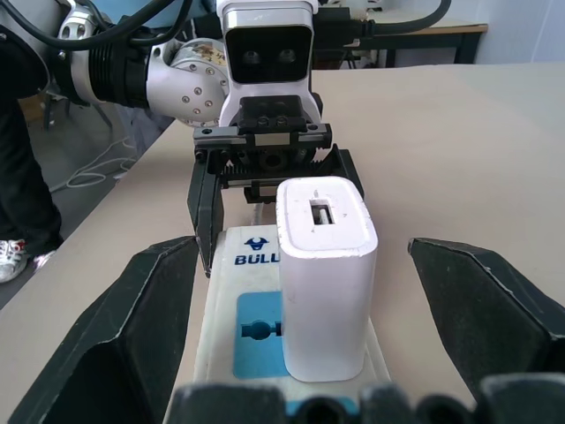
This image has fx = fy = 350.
Determine whether the white charger is narrower than 0.4 in. Reply YES or NO.
Answer:
NO
Depth of the white charger from the viewer? Use a full sentence.
Answer:
From the viewpoint of this photo, the white charger is 3.7 in away.
Length of the white charger (longest side)? Use a full sentence.
Answer:
From one end to the other, the white charger is roughly 2.5 in.
